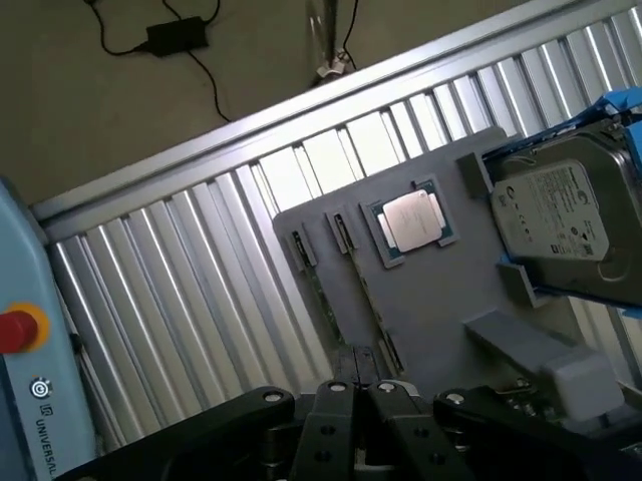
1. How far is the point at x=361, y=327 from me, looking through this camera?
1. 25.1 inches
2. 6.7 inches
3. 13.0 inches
3
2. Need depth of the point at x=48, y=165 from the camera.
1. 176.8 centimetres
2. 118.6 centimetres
2
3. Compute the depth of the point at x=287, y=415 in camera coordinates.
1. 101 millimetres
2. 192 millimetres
1
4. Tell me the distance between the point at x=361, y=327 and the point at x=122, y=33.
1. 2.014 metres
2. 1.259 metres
2
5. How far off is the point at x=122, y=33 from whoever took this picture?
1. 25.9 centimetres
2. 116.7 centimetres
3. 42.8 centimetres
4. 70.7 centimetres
2
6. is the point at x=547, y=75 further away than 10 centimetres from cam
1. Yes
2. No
1
